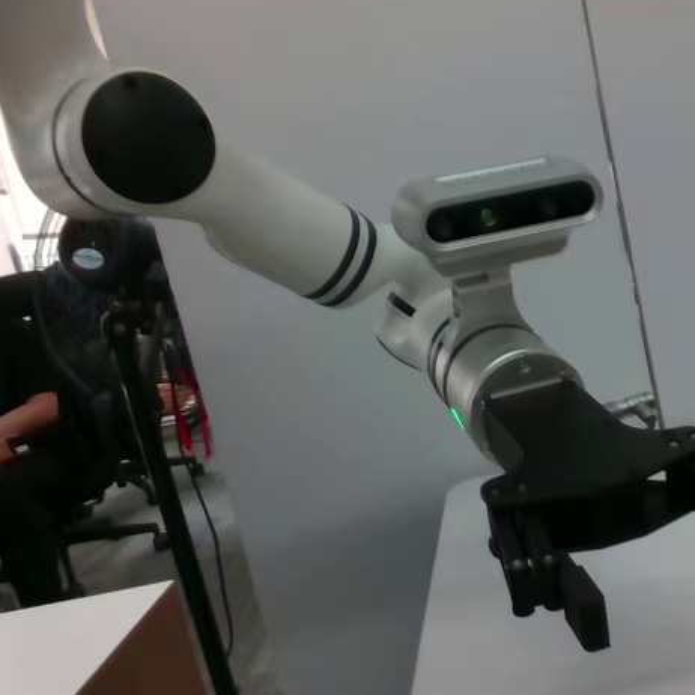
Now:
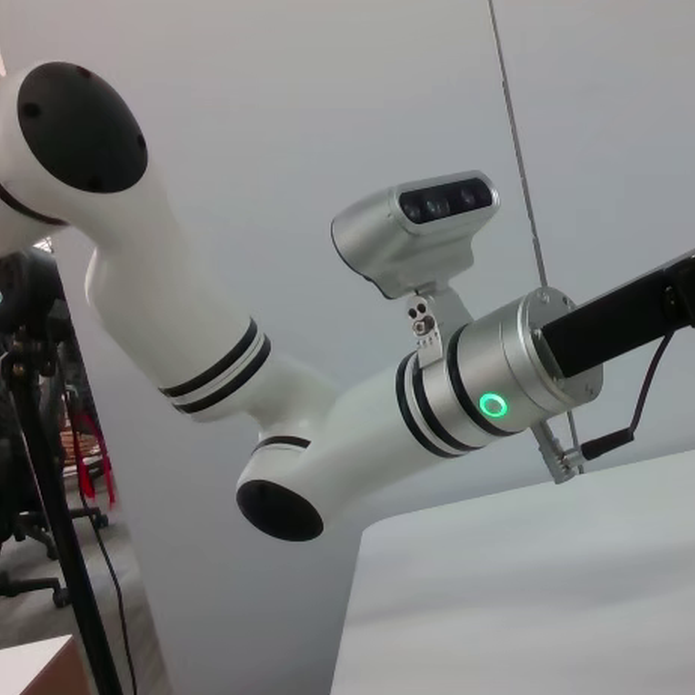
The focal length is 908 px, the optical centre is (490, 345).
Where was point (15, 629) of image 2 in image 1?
[119, 570]
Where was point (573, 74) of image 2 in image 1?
[660, 31]
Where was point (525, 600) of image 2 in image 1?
[607, 565]
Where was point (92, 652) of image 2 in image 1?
[191, 594]
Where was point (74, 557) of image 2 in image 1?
[172, 503]
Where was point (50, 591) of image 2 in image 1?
[150, 536]
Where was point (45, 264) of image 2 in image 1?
[143, 227]
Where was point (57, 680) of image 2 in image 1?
[161, 623]
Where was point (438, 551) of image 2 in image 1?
hidden
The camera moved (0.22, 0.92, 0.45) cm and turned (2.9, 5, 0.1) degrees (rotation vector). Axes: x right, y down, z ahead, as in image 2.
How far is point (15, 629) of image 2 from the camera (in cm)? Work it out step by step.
In image 1: (119, 570)
Lens distortion: small
Corrected for the turn = (119, 570) rotated by (-2.9, -5, -0.1) degrees = (17, 631)
Parallax in x = 17 - 15 = 2 px, too small to triangulate
Depth ≈ 256.1 cm
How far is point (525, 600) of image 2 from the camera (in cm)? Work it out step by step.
In image 1: (607, 565)
Lens distortion: small
Corrected for the turn = (607, 565) rotated by (-2.9, -5, -0.1) degrees = (529, 612)
Parallax in y = 612 - 600 = 12 px
Pixels from centre = 612 - 345 = 267 px
Depth = (focal length × move down - pixels from centre × move ahead) / parallax = (908 × 0.92 - 267 × 0.45) / 12 = (835.36 - 120.15) / 12 = 715.21 / 12 = 59.6 cm
